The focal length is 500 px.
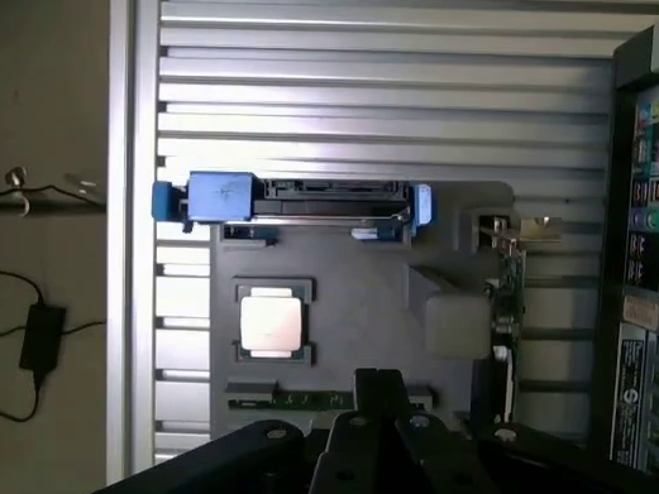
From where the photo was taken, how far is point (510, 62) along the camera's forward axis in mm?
354

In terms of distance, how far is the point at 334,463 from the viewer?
0.091 meters

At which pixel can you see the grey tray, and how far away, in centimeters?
(358, 306), 35.8 centimeters

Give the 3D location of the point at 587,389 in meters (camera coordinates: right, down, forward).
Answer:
(0.192, 0.106, 0.365)

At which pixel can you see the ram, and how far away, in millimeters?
(291, 399), 356 millimeters

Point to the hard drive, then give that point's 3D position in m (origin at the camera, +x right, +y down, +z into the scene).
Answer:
(302, 202), at (-0.011, -0.018, 0.208)

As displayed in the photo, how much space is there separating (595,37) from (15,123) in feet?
4.400

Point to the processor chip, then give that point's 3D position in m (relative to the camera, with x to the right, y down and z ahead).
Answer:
(272,319), at (-0.039, 0.050, 0.347)

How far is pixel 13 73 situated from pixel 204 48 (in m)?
1.166

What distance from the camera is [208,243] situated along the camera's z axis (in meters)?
0.369

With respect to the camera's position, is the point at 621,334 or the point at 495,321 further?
the point at 621,334

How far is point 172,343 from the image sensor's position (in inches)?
14.71

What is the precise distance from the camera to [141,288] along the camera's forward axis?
373 millimetres

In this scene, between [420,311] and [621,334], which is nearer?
[420,311]

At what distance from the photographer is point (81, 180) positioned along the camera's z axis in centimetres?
124.3

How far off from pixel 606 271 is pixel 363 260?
0.169 meters

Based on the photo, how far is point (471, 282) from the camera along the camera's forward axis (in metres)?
0.355

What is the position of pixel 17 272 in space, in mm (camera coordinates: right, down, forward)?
(-782, 64, 1249)

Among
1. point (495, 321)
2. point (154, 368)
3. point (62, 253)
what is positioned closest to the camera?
point (495, 321)

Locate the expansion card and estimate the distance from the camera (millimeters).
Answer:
[510, 293], 287 millimeters

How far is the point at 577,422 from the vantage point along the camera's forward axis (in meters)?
0.366

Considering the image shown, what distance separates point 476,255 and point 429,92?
12.3 centimetres
